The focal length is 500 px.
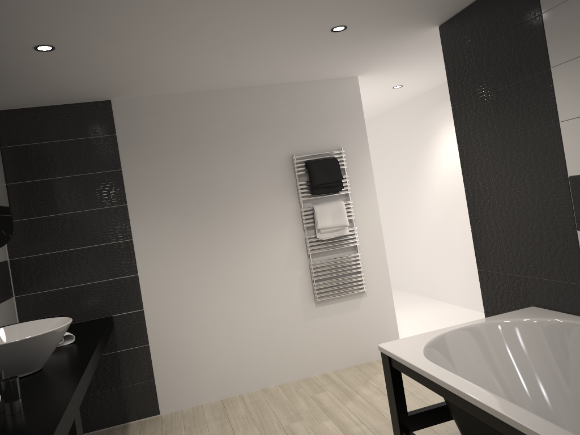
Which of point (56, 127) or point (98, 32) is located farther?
point (56, 127)

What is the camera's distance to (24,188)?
12.4 feet

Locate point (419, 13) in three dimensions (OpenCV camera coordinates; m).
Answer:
(0.81, -1.16, 3.12)

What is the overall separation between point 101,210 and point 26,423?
2.26 meters

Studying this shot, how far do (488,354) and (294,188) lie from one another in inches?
84.3

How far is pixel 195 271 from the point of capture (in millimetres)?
4081

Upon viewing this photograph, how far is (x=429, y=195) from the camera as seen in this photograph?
613 cm

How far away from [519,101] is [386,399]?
221 cm

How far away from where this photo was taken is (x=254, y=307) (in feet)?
13.7

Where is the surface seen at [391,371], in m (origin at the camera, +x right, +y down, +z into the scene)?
(0.52, 0.88, 2.59)

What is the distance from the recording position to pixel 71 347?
3001 mm

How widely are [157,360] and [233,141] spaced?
1870 millimetres

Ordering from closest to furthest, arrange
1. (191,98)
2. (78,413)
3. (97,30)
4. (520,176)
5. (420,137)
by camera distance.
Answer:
1. (78,413)
2. (97,30)
3. (520,176)
4. (191,98)
5. (420,137)

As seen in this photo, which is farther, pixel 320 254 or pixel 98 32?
pixel 320 254

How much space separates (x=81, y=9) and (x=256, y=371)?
303cm

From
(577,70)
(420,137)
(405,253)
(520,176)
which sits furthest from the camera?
(405,253)

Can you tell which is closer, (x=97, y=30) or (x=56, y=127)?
(x=97, y=30)

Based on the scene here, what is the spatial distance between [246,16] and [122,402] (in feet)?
9.89

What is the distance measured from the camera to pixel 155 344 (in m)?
3.98

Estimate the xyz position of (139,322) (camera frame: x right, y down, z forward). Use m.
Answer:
(-1.19, 0.95, 3.95)

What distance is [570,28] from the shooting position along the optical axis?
241 cm

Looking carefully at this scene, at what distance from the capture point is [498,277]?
10.5 feet

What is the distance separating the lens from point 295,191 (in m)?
4.33
